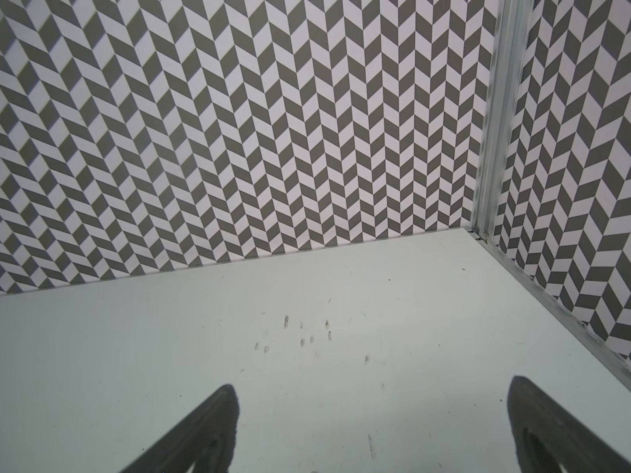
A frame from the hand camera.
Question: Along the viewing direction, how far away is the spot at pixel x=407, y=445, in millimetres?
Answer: ~186 mm

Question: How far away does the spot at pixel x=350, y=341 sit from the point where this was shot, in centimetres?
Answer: ~28.6 cm

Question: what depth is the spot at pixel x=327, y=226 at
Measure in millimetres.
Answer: ~499 mm

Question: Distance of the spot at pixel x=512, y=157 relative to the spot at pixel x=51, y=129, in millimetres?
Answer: ~677 mm

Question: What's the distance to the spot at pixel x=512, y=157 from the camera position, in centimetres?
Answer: ~37.6 cm

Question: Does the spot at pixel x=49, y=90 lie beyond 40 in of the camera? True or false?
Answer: False

